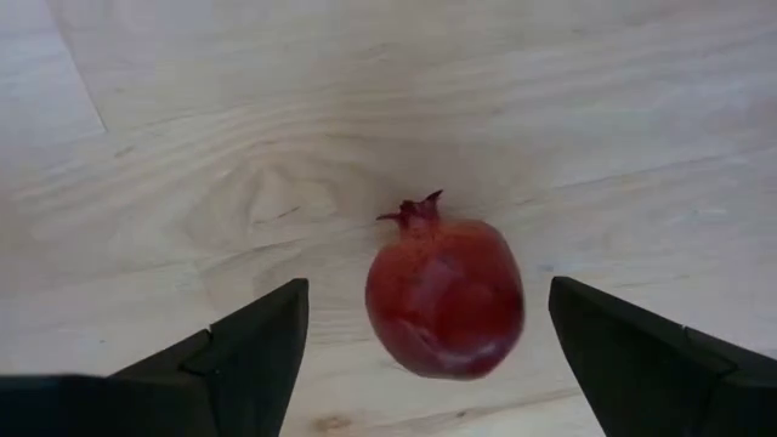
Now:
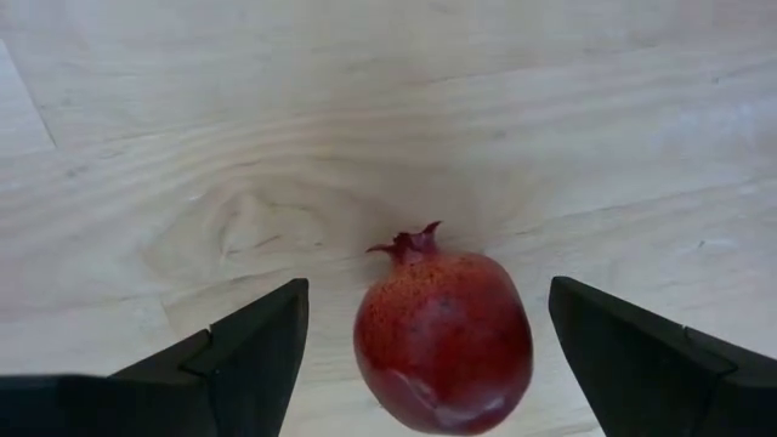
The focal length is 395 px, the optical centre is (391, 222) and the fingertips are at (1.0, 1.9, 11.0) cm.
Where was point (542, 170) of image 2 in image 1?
[537, 143]
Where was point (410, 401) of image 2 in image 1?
[414, 345]
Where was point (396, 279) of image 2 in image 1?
[402, 244]
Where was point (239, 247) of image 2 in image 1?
[264, 217]
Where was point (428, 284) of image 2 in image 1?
[431, 249]
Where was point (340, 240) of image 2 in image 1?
[353, 210]
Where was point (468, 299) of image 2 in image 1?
[467, 262]
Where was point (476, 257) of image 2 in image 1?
[477, 225]
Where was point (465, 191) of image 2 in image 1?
[467, 163]
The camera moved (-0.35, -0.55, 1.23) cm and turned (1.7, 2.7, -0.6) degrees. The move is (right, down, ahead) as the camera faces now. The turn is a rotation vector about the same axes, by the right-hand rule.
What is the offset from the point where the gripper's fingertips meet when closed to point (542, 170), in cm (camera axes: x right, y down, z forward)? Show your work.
Match in image 1: (537, 143)
Lens distortion: small
With the camera's turn undone = (537, 143) rotated by (-1.7, -2.7, 0.6) degrees = (516, 158)
Disparity in x = 516 - 542 = -26 px
Pixels from centre = 516 - 391 = 125 px
Depth = (focal length * move right - pixels from centre * move ahead) / disparity = (395 * (-0.35) - 125 * 1.23) / (-26) = (-138.25 - 153.75) / (-26) = -292 / (-26) = 11.2 cm
Right of the camera = (x - centre x) * depth / focal length = (542 - 391) * 11.2 / 395 = 4.3 cm
Down from the camera = (y - centre y) * depth / focal length = (170 - 222) * 11.2 / 395 = -1.5 cm
Offset = (right, down, depth) - fingertips = (4.3, -1.5, 11.2) - (1.0, 1.9, 11.0) = (3.3, -3.4, 0.2) cm
Would closing now pinch that exact spot? no
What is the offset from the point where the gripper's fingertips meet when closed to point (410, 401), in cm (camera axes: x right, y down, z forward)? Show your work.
Match in image 1: (414, 345)
Lens distortion: small
With the camera's turn undone = (414, 345) rotated by (-1.7, -2.7, 0.6) degrees = (394, 358)
Disparity in y = 358 - 401 = -43 px
Pixels from centre = 358 - 222 = 136 px
Depth = (focal length * move down - pixels from centre * move ahead) / disparity = (395 * (-0.55) - 136 * 1.23) / (-43) = (-217.25 - 167.28) / (-43) = -384.53 / (-43) = 8.9 cm
Right of the camera = (x - centre x) * depth / focal length = (410 - 391) * 8.9 / 395 = 0.4 cm
Down from the camera = (y - centre y) * depth / focal length = (401 - 222) * 8.9 / 395 = 4.0 cm
Offset = (right, down, depth) - fingertips = (0.4, 4.0, 8.9) - (1.0, 1.9, 11.0) = (-0.6, 2.1, -2.1) cm
Would closing now pinch that exact spot? maybe
